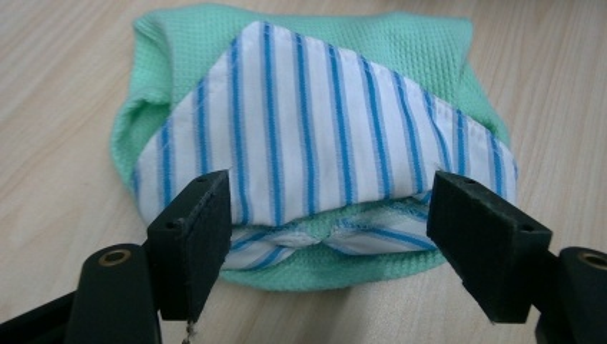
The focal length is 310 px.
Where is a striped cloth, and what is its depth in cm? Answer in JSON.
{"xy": [329, 135], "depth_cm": 11.7}
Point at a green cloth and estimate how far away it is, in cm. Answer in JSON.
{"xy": [418, 45], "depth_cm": 13.8}
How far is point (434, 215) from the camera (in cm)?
9.1
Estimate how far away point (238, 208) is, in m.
0.110
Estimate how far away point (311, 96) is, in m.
0.121
